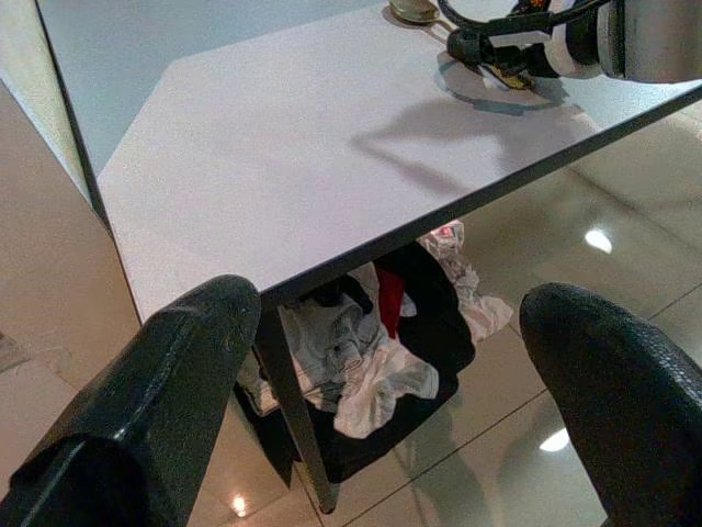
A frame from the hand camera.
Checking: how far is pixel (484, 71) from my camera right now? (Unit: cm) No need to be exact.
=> 34 cm
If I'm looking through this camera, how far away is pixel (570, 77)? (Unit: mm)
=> 303 mm
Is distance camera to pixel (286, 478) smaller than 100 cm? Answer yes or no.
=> Yes
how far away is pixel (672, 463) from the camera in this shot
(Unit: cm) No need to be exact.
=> 6 cm
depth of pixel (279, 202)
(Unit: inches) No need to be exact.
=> 10 in
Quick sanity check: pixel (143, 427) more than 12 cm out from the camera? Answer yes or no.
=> No
